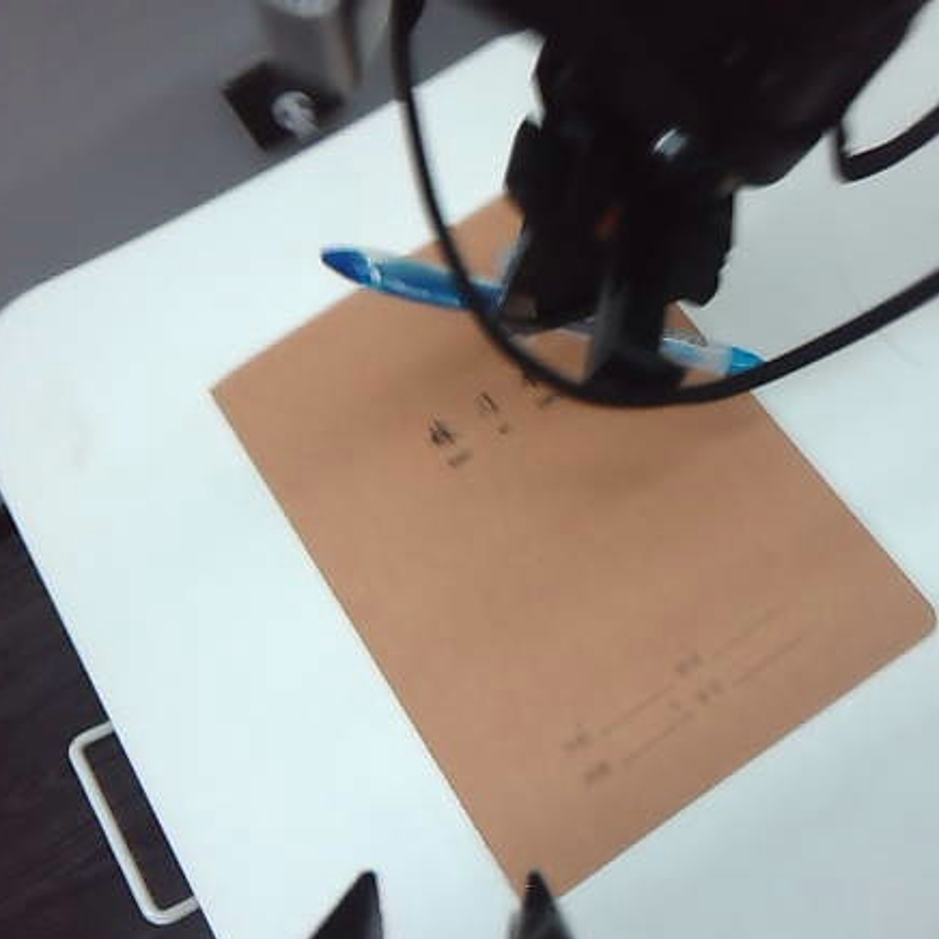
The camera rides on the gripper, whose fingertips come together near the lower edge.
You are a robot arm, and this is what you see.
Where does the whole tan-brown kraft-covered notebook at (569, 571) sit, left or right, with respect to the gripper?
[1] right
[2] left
[1] right
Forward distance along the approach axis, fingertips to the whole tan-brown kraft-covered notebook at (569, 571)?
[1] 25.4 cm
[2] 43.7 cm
[1] 25.4 cm
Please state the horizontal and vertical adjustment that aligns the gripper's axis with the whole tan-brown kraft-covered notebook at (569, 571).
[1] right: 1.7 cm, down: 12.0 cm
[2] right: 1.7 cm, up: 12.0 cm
[1] right: 1.7 cm, down: 12.0 cm
